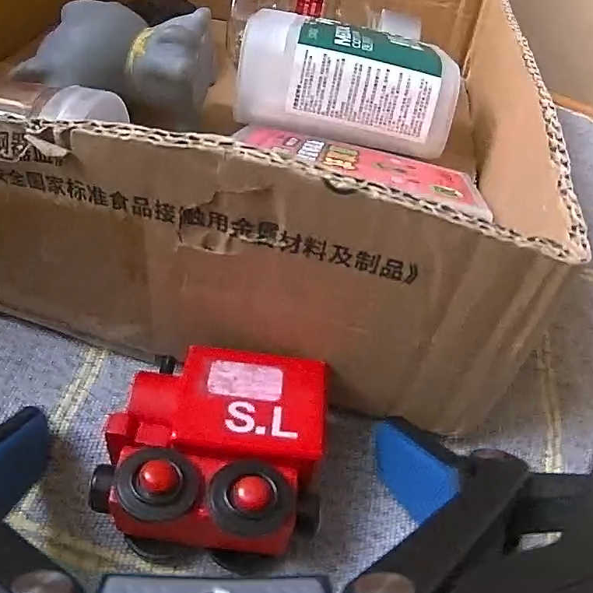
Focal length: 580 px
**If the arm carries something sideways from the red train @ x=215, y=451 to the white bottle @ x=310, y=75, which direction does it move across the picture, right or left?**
right

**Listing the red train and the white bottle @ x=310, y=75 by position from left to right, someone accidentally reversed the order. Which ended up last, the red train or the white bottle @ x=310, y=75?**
the red train

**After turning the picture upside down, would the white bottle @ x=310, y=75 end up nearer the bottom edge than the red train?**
yes

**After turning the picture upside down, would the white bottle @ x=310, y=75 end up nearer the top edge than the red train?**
no

